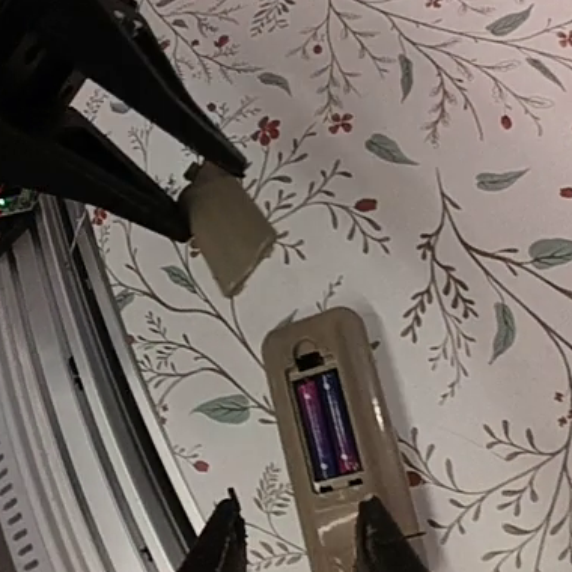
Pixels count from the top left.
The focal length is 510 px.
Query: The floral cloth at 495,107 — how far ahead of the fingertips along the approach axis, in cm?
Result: 19.1cm more.
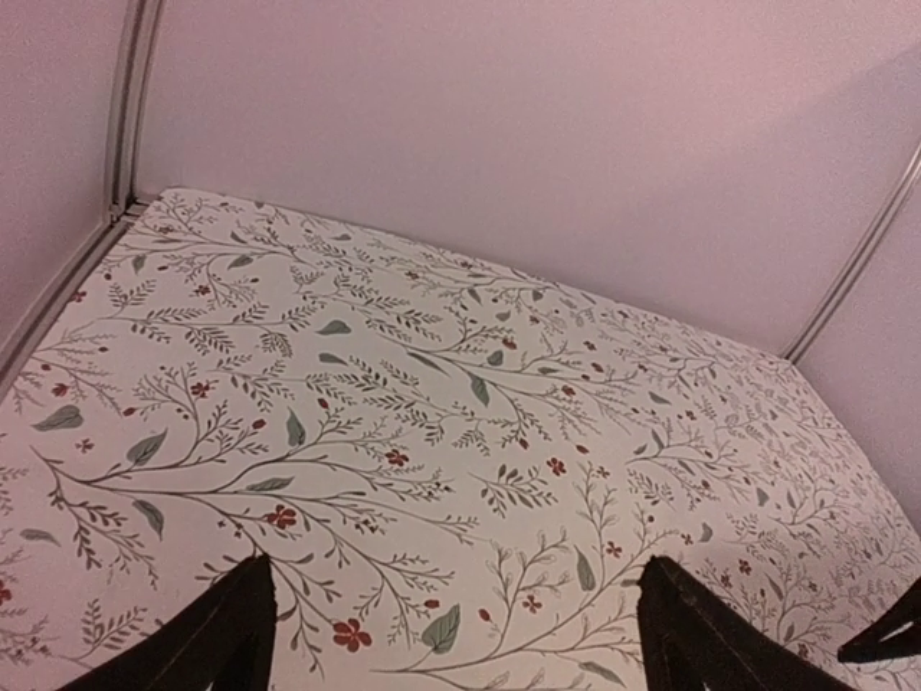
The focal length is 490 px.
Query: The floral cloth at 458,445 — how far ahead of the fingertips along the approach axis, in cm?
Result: 21.8cm more.
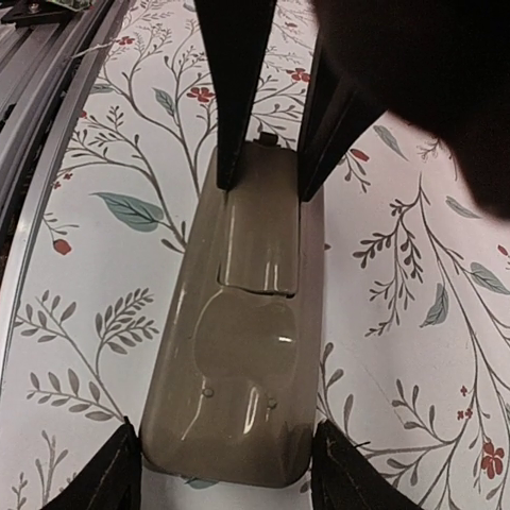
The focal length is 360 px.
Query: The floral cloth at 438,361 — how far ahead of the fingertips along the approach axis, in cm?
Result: 3.0cm more.
